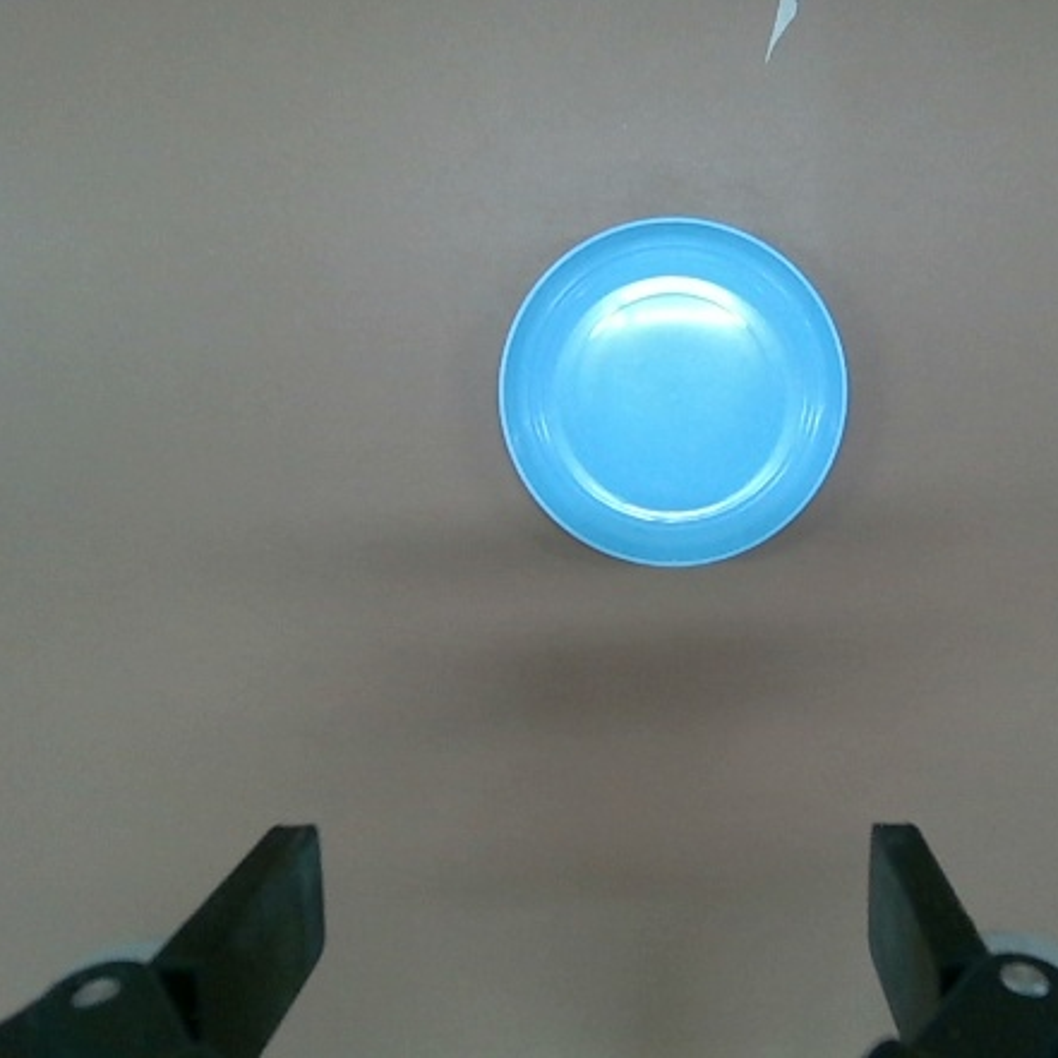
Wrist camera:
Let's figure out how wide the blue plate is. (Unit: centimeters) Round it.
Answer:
20 cm
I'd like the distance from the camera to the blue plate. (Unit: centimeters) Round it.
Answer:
54 cm
